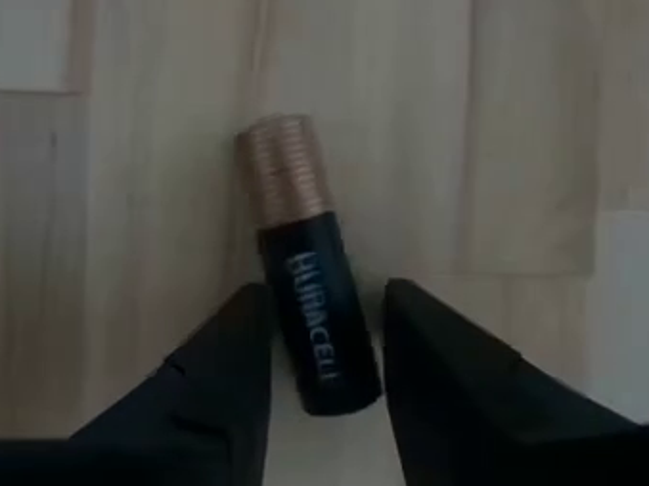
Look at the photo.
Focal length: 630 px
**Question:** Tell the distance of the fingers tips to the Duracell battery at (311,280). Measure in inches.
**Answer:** 0.5 in

